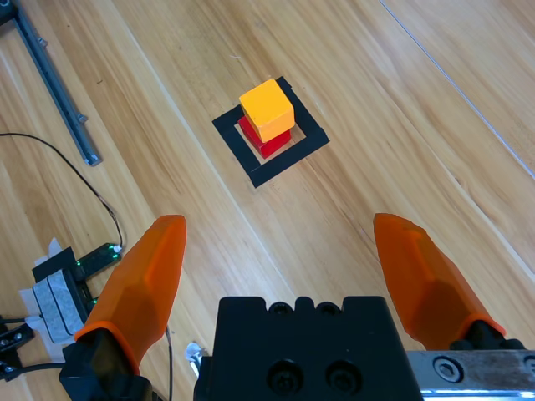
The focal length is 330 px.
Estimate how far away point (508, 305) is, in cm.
32.9
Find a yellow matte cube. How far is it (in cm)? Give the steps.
Location: (268, 109)
Edge pixels: (256, 88), (282, 132)
Span in pixels = √((282 - 256)² + (132 - 88)²) = 51 px
Physical span ≈ 4.9 cm
Depth = focal length × physical span / span in pixels = 330 × 4.9 / 51 = 31.7 cm
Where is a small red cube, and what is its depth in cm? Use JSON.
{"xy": [268, 148], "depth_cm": 36.8}
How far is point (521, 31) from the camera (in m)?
0.375
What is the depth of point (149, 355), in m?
0.362
